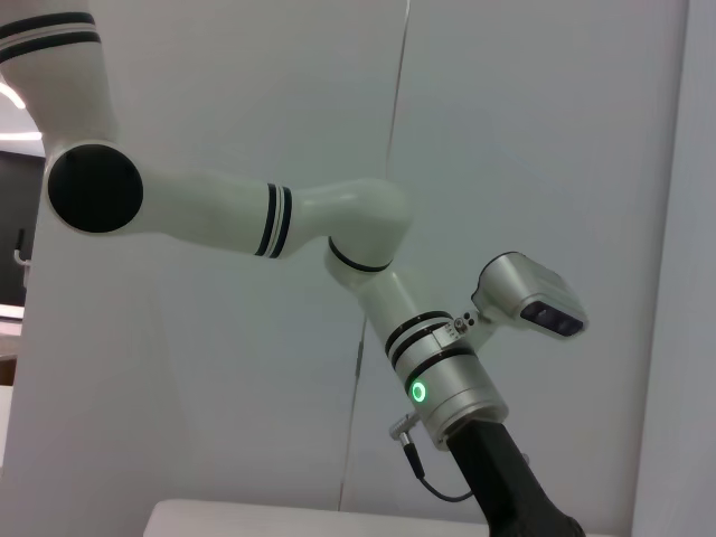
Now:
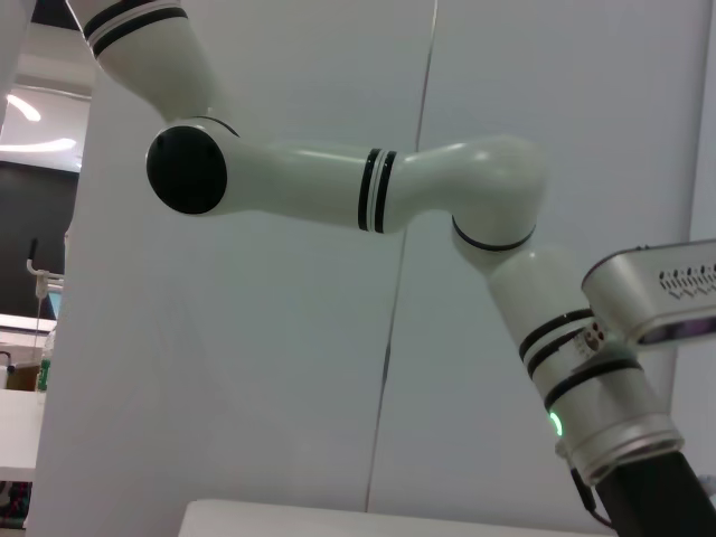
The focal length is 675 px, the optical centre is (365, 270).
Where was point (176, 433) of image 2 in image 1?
[145, 432]
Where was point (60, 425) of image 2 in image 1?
[27, 424]
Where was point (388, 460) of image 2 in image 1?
[361, 458]
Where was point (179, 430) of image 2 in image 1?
[148, 429]
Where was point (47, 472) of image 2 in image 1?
[14, 471]
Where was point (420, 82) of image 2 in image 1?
[393, 77]
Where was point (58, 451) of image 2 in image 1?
[25, 450]
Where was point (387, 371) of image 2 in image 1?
[360, 370]
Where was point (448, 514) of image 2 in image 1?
[420, 511]
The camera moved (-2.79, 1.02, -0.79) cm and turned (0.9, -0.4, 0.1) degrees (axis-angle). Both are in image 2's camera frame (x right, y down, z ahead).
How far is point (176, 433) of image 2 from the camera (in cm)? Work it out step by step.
Match in image 1: (145, 432)
Lens distortion: small
Without the rotation = (145, 432) rotated by (-0.9, 0.4, -0.1) degrees = (150, 443)
Parallax in x = 150 − 176 = -26 px
Pixels from centre = 150 − 365 = -215 px
Depth = (focal length × move right − pixels from centre × move ahead) ÷ parallax = (675 × (-2.79) − (-215) × (-0.79)) ÷ (-26) = (-1883.25 − 169.85) ÷ (-26) = -2053.1 ÷ (-26) = 79.0 cm
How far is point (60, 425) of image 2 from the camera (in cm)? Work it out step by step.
Match in image 1: (27, 424)
Lens distortion: small
Without the rotation = (27, 424) rotated by (-0.9, 0.4, -0.1) degrees = (32, 435)
Parallax in x = 32 − 60 = -28 px
Pixels from centre = 32 − 365 = -333 px
Depth = (focal length × move right − pixels from centre × move ahead) ÷ parallax = (675 × (-2.79) − (-333) × (-0.79)) ÷ (-28) = (-1883.25 − 263.07) ÷ (-28) = -2146.32 ÷ (-28) = 76.7 cm
